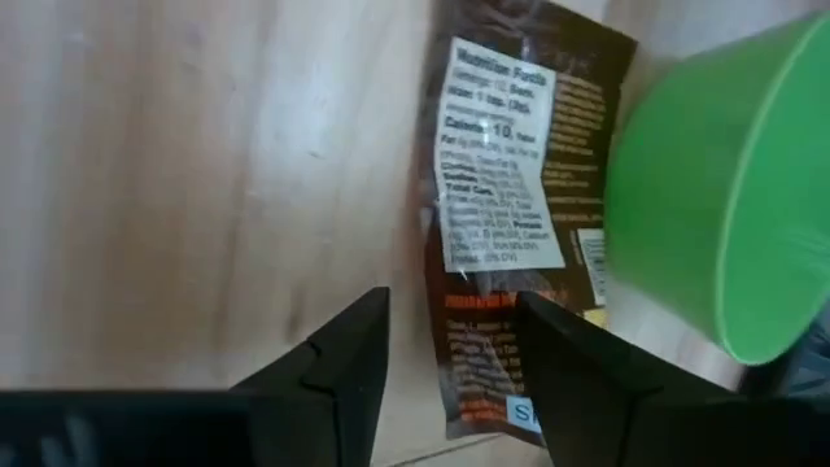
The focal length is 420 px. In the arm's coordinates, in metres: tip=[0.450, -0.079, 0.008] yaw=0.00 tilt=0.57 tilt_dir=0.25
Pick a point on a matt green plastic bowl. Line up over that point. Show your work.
Matt green plastic bowl: pixel (726, 195)
Spot straight below the gripper: (455, 307)
Gap right in the image ≈ 0.066 m
Gap up in the image ≈ 0.029 m
Image right, in the arm's axes = (cos(yaw), sin(yaw)) = (cos(0.00), sin(0.00)) = (1.000, 0.000)
Image up, in the arm's axes = (-sin(yaw), cos(yaw)) = (0.000, 1.000)
Move = gap right × image right + gap up × image up = 0.066 × (1.000, 0.000) + 0.029 × (0.000, 1.000) = (0.066, 0.029) m
Target = tip + move = (0.450, -0.079) + (0.066, 0.029) = (0.516, -0.050) m
Length of the move = √(0.066² + 0.029²) = 0.072 m
Already lined up (within 0.02 m)? 0.072 ≥ 0.02, so no
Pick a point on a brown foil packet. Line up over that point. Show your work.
Brown foil packet: pixel (520, 234)
Spot straight below the gripper: (455, 307)
Gap right in the image ≈ 0.024 m
Gap up in the image ≈ 0.017 m
Image right, in the arm's axes = (cos(yaw), sin(yaw)) = (cos(0.00), sin(0.00)) = (1.000, 0.000)
Image up, in the arm's axes = (-sin(yaw), cos(yaw)) = (0.000, 1.000)
Move = gap right × image right + gap up × image up = 0.024 × (1.000, 0.000) + 0.017 × (0.000, 1.000) = (0.024, 0.017) m
Target = tip + move = (0.450, -0.079) + (0.024, 0.017) = (0.474, -0.062) m
Length of the move = √(0.024² + 0.017²) = 0.029 m
Already lined up (within 0.02 m)? 0.029 ≥ 0.02, so no
